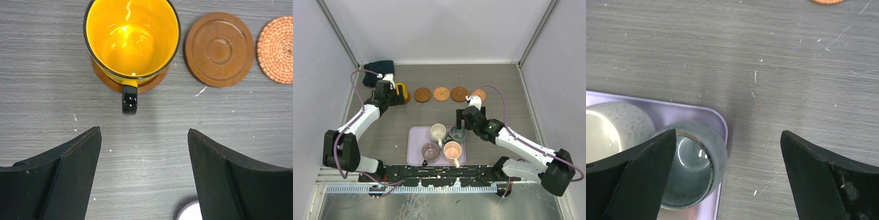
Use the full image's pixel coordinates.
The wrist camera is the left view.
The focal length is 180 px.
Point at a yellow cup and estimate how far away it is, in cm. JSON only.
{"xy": [131, 37], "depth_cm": 23.9}
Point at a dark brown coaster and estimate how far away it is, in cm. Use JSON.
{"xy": [219, 49], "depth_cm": 26.5}
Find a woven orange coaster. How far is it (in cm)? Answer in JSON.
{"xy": [277, 49], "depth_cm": 27.9}
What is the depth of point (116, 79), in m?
0.186
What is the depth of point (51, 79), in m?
0.239
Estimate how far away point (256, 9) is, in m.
0.278
